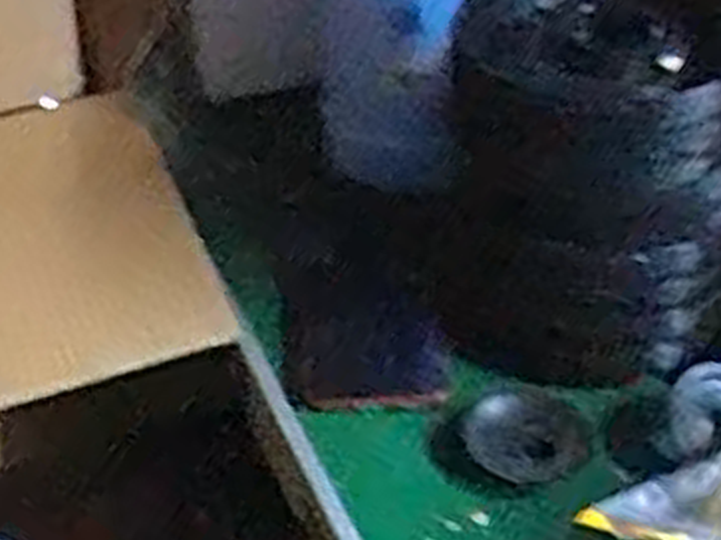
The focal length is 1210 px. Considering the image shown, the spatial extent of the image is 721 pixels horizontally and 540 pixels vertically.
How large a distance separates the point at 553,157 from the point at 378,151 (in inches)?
5.35

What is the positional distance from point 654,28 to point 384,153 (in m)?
0.247

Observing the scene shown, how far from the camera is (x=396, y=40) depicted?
750 mm

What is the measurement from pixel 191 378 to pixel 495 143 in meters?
0.225

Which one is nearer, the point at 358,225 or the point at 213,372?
the point at 213,372

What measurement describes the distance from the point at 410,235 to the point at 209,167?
17.2 centimetres

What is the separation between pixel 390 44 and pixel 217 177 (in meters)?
0.204

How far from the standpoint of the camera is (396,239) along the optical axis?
2.738 feet

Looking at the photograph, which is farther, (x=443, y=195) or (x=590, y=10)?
(x=443, y=195)

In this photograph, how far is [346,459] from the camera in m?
0.638

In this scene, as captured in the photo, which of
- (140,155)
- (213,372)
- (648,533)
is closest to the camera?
(648,533)

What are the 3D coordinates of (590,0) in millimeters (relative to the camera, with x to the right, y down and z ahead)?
(110, -132, 622)

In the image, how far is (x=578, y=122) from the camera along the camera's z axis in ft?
2.235

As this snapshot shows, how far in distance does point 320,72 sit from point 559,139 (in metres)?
0.184

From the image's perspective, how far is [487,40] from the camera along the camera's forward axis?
68.4 centimetres

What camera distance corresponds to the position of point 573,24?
2.076ft

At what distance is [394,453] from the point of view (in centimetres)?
63.6

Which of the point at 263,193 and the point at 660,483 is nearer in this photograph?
the point at 660,483

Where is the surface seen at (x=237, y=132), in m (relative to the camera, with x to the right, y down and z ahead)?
(-0.090, -0.100, 0.876)

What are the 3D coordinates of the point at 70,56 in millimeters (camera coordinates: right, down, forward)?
(-190, -141, 778)

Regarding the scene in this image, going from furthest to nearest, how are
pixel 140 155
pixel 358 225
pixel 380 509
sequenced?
pixel 358 225, pixel 140 155, pixel 380 509

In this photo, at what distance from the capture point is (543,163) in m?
0.719

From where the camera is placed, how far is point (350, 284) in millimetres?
877
